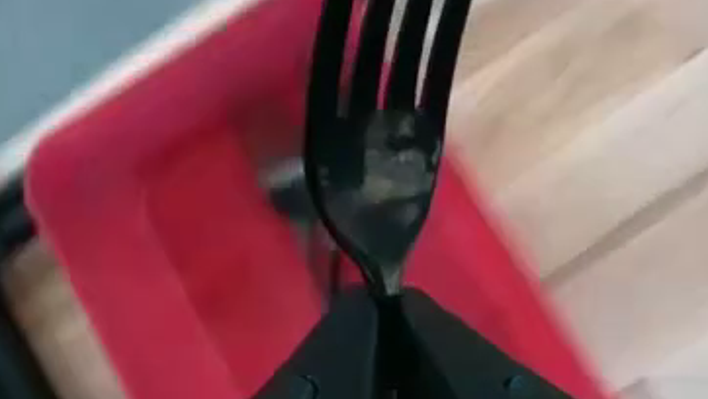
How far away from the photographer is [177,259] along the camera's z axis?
0.860 ft

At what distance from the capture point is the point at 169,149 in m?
0.258

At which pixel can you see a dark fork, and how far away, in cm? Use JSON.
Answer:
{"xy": [380, 188], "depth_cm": 9.5}

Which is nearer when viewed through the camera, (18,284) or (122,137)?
(122,137)

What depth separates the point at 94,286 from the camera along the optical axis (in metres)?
0.215

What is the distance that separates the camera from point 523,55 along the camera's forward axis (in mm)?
258

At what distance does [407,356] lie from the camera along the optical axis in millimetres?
87

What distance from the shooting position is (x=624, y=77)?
25.4 centimetres

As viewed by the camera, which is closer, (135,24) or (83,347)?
(83,347)

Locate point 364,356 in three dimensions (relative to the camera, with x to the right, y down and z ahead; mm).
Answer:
(1, 19, 77)

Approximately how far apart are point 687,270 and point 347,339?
0.205m

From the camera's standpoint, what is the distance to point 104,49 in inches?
46.05

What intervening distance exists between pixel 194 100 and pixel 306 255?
0.075 m

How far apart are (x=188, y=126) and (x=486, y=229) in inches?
4.90

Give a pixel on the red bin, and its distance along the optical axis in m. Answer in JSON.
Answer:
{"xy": [184, 235], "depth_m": 0.263}

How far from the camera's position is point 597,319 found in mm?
245

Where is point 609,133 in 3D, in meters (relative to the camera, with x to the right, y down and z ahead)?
(0.099, -0.026, 0.252)

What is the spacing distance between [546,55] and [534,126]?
0.096 ft

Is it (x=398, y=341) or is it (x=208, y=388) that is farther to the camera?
(x=208, y=388)
